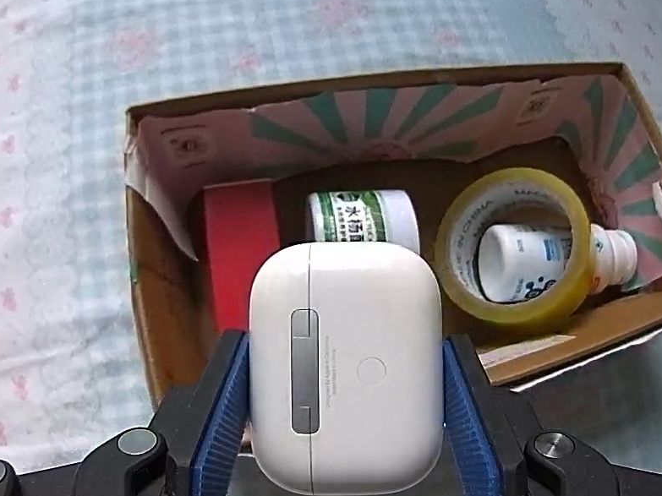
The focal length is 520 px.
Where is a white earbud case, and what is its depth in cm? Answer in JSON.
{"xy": [345, 321], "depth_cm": 10.6}
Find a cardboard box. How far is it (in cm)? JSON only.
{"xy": [424, 133], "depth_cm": 33.3}
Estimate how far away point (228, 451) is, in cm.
8.9
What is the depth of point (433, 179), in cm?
36.1
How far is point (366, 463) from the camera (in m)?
0.099
